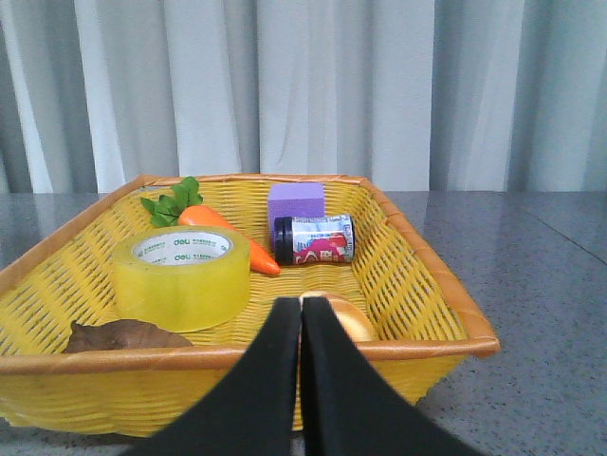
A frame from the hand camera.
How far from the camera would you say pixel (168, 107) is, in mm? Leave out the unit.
731

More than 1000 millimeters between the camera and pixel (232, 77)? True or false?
false

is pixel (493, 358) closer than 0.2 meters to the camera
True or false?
false

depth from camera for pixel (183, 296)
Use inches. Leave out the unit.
13.5

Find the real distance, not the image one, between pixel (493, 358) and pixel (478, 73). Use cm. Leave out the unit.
49.0

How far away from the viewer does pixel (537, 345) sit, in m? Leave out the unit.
0.353

